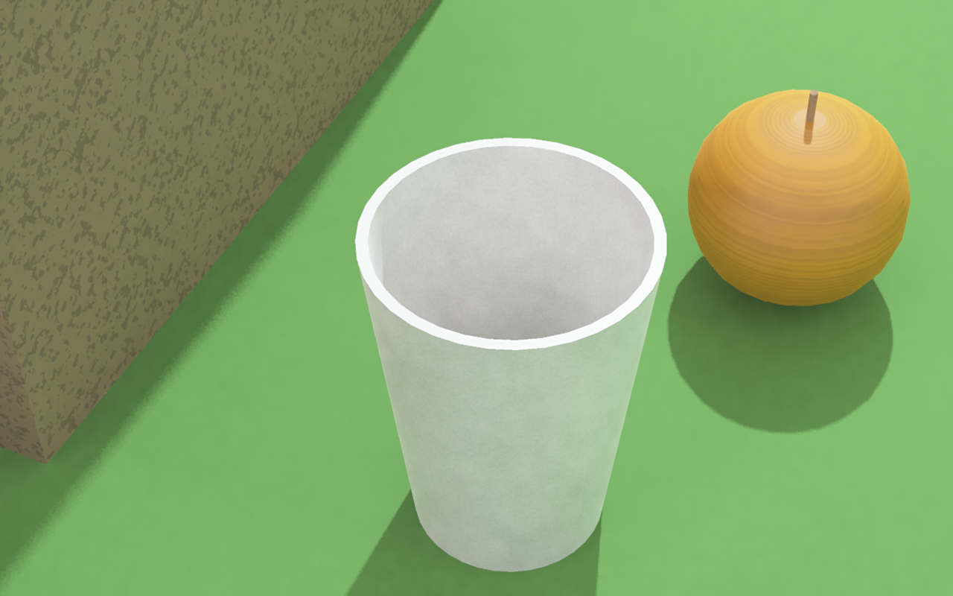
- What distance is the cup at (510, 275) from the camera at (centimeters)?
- 50.0 cm
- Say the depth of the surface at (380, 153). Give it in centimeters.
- 62.9 cm
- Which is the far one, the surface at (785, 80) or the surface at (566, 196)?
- the surface at (785, 80)
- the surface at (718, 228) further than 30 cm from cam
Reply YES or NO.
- YES
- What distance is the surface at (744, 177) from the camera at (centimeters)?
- 53.7 cm
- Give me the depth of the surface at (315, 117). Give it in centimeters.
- 62.7 cm
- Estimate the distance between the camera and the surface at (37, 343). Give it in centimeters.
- 50.5 cm
